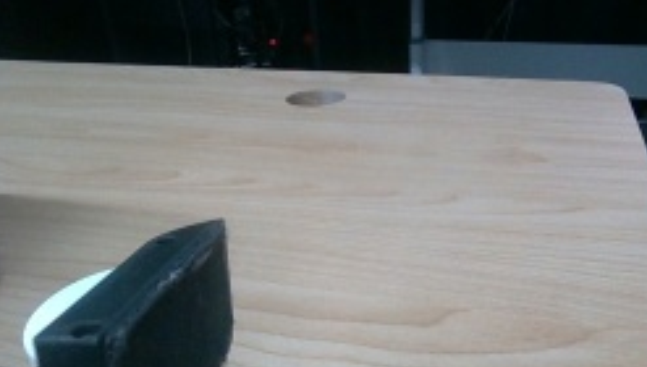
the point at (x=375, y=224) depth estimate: 283 millimetres
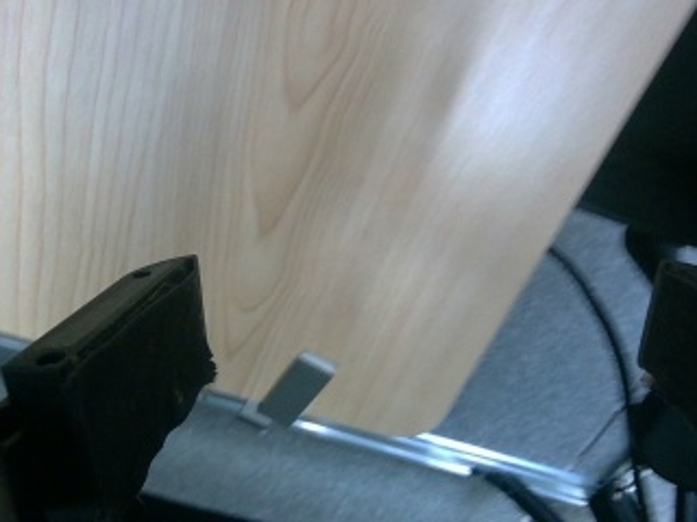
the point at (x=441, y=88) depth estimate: 177 millimetres
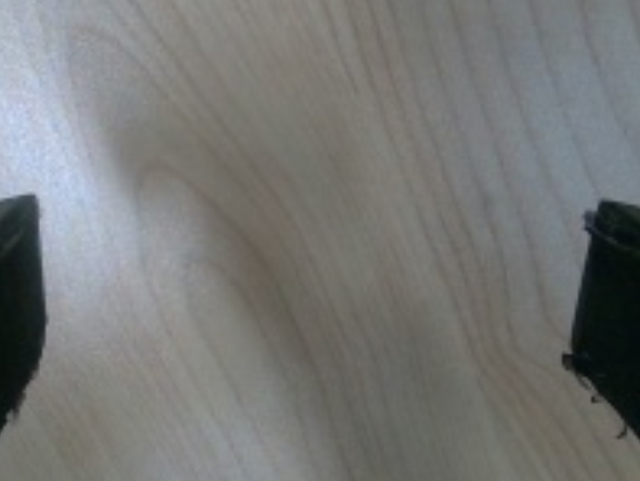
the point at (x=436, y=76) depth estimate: 144 millimetres
